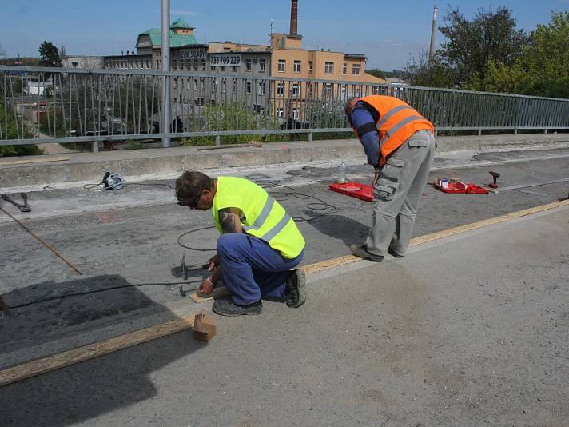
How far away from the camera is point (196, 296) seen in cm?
419

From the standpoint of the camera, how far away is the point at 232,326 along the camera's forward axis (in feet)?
12.5

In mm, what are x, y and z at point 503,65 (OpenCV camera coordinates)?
(11888, -8033, 29153)

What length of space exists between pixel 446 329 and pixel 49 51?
8697 centimetres

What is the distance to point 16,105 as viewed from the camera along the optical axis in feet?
26.4

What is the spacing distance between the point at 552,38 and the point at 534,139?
15.4 metres

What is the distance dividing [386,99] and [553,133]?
17526 mm

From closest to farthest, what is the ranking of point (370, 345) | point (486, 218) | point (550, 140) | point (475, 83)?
point (370, 345), point (486, 218), point (550, 140), point (475, 83)

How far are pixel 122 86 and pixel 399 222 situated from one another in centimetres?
584

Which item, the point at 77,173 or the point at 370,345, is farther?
the point at 77,173

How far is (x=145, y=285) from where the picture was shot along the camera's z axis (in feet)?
14.8

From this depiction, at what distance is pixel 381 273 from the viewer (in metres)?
4.98

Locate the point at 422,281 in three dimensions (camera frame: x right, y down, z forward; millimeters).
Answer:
(1237, 606, 4838)

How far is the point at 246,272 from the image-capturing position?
149 inches

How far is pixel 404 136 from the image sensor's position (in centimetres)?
497

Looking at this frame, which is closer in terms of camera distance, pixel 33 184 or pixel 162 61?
pixel 33 184

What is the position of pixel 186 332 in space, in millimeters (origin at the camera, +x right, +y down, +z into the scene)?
(-663, 804, 3684)

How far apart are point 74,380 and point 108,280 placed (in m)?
1.58

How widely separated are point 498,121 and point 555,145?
2603mm

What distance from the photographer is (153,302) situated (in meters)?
4.20

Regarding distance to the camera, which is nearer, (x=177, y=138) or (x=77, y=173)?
(x=77, y=173)

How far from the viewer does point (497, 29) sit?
99.5 ft

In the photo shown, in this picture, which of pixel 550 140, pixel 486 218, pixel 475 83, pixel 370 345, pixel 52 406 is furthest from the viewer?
pixel 475 83
